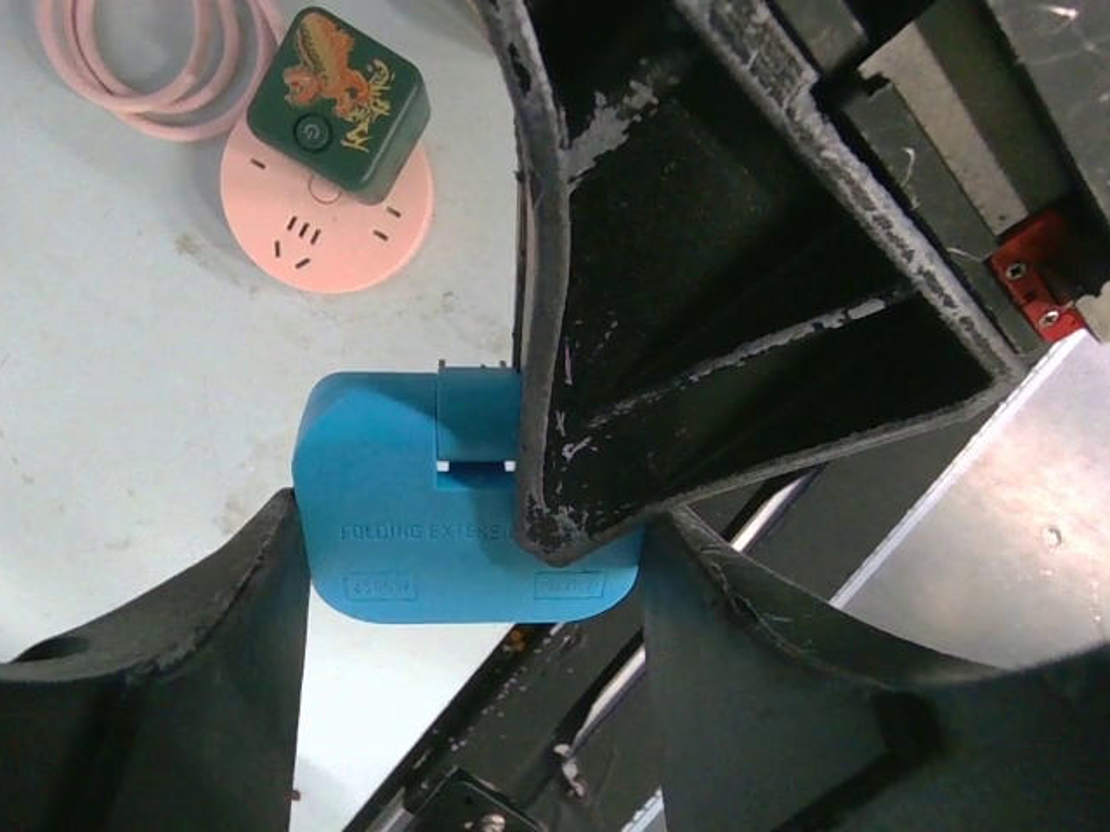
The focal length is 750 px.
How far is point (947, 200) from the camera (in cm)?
7.6
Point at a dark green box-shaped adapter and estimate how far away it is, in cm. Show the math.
Pixel: (342, 108)
Edge pixels: (305, 165), (378, 43)
Size in pixels = sqrt((378 - 305)**2 + (165 - 43)**2) = 142 px
Actual size ~ 5.5 cm
Distance from the camera = focal length * actual size / size in pixels = 750 * 5.5 / 142 = 29.0 cm
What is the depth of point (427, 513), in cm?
13.6
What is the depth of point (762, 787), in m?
0.069
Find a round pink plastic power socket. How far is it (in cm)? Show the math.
Pixel: (332, 243)
Edge pixels: (222, 198), (428, 226)
Size in pixels = sqrt((428 - 222)**2 + (226 - 198)**2) = 208 px
Actual size ~ 9.9 cm
Distance from the camera = focal length * actual size / size in pixels = 750 * 9.9 / 208 = 35.7 cm
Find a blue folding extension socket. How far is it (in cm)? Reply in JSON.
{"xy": [408, 434], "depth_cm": 12.7}
